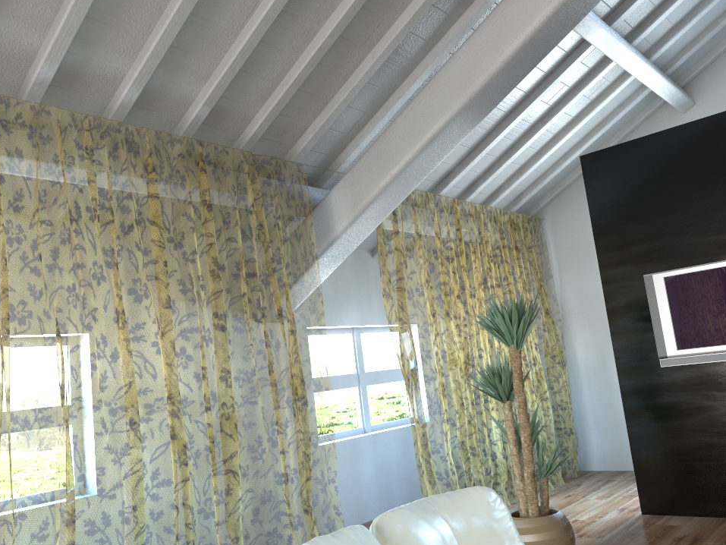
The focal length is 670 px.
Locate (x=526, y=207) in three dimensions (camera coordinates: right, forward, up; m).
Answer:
(1.69, 6.97, 0.67)

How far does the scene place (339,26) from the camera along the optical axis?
3651mm

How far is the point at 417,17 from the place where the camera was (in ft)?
12.7

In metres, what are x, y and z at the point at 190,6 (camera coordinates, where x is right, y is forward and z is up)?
(-0.81, 3.13, 1.24)

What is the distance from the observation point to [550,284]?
46.3ft

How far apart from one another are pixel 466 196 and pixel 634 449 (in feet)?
8.29

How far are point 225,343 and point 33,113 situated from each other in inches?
227

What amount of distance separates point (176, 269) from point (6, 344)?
4.30m

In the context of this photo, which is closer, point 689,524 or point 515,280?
point 689,524

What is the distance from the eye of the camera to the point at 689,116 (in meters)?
6.14

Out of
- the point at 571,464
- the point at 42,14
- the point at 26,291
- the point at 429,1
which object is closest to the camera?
the point at 42,14

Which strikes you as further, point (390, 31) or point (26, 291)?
point (26, 291)

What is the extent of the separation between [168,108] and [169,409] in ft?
26.4

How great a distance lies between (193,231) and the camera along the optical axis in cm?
879

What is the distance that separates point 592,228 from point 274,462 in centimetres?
558

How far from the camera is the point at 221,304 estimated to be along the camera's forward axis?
13.2m

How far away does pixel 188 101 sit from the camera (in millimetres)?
3696

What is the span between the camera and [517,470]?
3.93 metres

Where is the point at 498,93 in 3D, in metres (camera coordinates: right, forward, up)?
(0.79, 3.94, 1.05)

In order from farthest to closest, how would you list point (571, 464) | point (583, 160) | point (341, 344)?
1. point (571, 464)
2. point (341, 344)
3. point (583, 160)

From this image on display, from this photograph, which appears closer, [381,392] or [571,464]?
[381,392]

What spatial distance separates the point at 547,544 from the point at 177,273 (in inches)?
251

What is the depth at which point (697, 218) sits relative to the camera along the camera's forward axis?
14.8 feet
